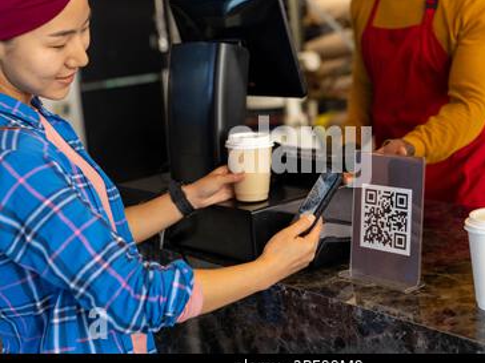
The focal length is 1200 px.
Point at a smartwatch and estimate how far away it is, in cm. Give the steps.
Location: (180, 198)
Opposite edges: (171, 180), (188, 216)
Size in pixels = √((188 - 171)² + (216 - 180)²) = 40 px
Real size ≈ 7.0 cm
Depth = focal length · real size / size in pixels = 1200 · 7.0 / 40 = 210.0 cm
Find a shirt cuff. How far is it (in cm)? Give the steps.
Location: (193, 303)
Opposite edges: (184, 322), (199, 279)
Size in pixels = √((199 - 184)² + (322 - 279)²) = 46 px
Real size ≈ 6.4 cm
Depth = focal length · real size / size in pixels = 1200 · 6.4 / 46 = 167.0 cm
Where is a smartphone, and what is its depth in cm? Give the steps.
Location: (320, 197)
Opposite edges: (301, 236), (335, 173)
Size in pixels = √((335 - 301)² + (236 - 173)²) = 72 px
Real size ≈ 11.7 cm
Depth = focal length · real size / size in pixels = 1200 · 11.7 / 72 = 195.0 cm
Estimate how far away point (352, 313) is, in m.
1.909
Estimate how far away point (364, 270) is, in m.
2.020
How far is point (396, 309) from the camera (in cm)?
186.5
